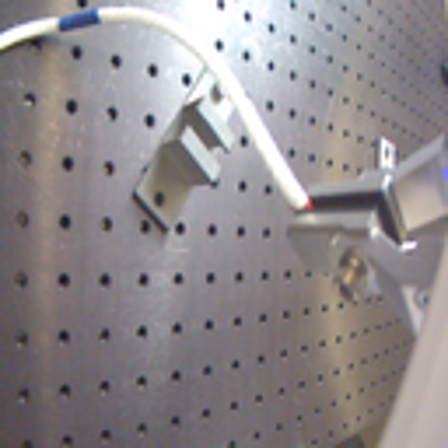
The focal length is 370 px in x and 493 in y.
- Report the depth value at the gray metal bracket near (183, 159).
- 212 mm
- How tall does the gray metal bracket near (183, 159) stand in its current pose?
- 29 mm
